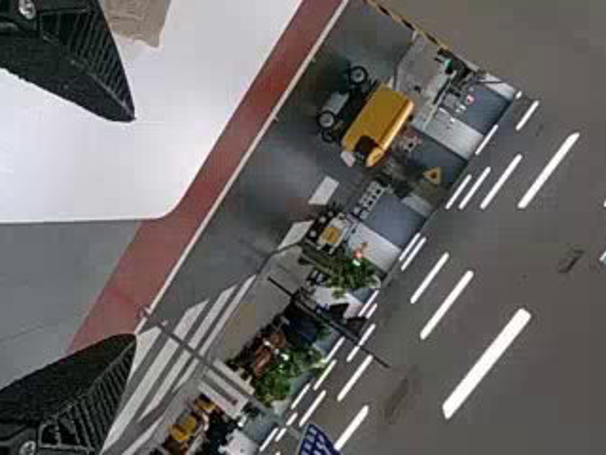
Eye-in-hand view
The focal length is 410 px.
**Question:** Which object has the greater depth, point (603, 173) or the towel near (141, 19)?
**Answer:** point (603, 173)

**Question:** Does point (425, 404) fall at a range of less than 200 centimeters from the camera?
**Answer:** no

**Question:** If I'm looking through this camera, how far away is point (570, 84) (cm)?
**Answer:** 221.0 centimeters

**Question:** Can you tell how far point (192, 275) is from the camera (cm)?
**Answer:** 380.7 centimeters

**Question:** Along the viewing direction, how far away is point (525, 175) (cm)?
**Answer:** 717.9 centimeters

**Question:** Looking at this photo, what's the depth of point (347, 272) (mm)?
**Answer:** 9270 millimeters

